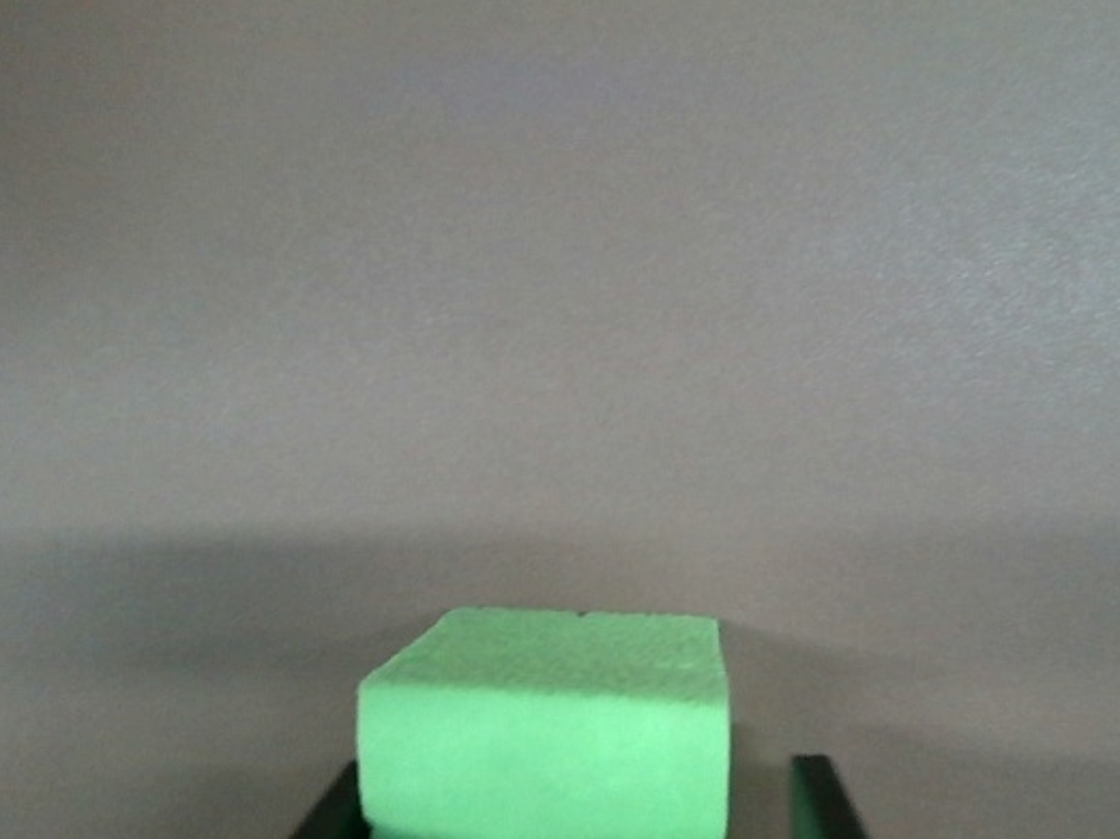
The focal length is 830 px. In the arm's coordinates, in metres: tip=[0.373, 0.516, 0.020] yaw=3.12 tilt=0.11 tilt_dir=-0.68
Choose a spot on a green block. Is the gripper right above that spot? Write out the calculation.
Green block: at (543, 747)
Where the gripper would land: (591, 779)
Offset right in the picture ~ -0.001 m
Offset up in the picture ~ 0.021 m
Picture right, in the arm's axes = (cos(yaw), sin(yaw)) = (cos(3.12), sin(3.12)) = (-1.000, 0.022)
Picture up, in the arm's axes = (-sin(yaw), cos(yaw)) = (-0.022, -1.000)
Move = offset right * picture right + offset up * picture up = -0.001 * (-1.000, 0.022) + 0.021 * (-0.022, -1.000) = (0.001, -0.021) m
Target = tip + move = (0.373, 0.516) + (0.001, -0.021) = (0.374, 0.495) m
Distance to move = sqrt(0.001**2 + (-0.021)**2) = 0.021 m
Lined up (within 0.02 m)? 0.021 >= 0.02, so no
